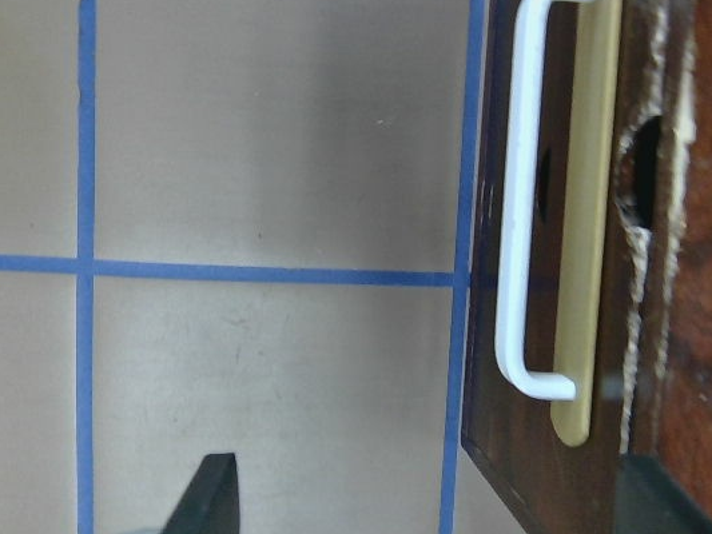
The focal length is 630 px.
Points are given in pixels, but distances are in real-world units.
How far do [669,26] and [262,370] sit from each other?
307 mm

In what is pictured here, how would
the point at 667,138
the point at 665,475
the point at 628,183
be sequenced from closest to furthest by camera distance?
1. the point at 665,475
2. the point at 667,138
3. the point at 628,183

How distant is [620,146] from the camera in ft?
0.75

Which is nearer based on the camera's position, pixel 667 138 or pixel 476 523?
pixel 667 138

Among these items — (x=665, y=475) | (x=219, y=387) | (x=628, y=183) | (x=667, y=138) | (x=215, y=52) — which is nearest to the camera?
(x=665, y=475)

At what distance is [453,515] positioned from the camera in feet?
1.45

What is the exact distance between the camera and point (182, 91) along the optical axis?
1.278ft

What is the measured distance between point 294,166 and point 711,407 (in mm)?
272

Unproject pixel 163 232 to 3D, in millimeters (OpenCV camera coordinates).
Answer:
(-122, -22, 399)

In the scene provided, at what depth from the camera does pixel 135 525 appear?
1.378 feet

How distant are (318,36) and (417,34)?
6.3 cm

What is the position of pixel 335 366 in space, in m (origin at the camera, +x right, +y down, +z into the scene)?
(-0.013, 0.067, 0.420)

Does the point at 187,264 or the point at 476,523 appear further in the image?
the point at 476,523

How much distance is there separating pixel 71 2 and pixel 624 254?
345mm

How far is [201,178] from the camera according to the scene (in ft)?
1.30

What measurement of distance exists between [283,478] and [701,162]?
12.97 inches

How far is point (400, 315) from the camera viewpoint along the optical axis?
0.42m

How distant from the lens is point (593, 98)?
0.784 ft

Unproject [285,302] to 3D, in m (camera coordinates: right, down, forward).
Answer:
(-0.046, 0.023, 0.412)

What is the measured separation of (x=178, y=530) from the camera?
4.28 inches

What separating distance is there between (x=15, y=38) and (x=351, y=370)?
0.957 ft

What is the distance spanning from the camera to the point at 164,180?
395 mm
